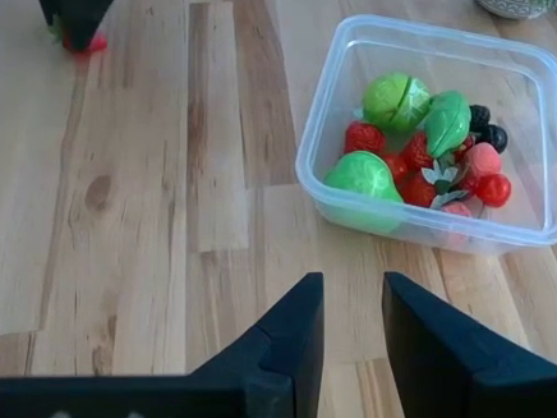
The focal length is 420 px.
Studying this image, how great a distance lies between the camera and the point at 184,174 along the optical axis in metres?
0.322

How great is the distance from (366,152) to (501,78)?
17.3cm

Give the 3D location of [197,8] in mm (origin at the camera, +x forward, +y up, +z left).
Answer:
(414, 193, 77)

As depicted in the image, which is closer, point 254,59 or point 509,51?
point 509,51

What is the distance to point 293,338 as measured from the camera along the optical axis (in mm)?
69

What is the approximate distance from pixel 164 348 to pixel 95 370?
0.041 m

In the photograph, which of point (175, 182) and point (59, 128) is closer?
point (175, 182)

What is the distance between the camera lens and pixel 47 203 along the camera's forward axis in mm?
311

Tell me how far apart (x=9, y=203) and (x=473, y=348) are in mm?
332

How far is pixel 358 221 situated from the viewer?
0.285 meters

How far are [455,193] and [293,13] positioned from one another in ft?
0.791

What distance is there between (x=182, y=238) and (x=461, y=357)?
25.4 cm

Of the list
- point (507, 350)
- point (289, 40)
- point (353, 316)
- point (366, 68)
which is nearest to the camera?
point (507, 350)

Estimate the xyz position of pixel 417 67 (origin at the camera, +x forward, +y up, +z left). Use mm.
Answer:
(351, 122, -120)

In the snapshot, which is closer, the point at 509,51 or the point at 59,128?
the point at 509,51

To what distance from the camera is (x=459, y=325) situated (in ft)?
0.235

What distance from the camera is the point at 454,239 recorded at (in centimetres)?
27.4

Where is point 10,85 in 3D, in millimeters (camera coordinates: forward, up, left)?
(367, 102, 220)

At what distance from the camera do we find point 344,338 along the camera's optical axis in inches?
10.27

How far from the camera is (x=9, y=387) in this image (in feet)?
0.123

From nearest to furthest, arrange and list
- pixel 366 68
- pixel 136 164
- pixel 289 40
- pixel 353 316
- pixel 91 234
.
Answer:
pixel 353 316, pixel 91 234, pixel 136 164, pixel 366 68, pixel 289 40

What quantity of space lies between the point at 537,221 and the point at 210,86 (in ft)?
0.940

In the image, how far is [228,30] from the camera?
399 millimetres
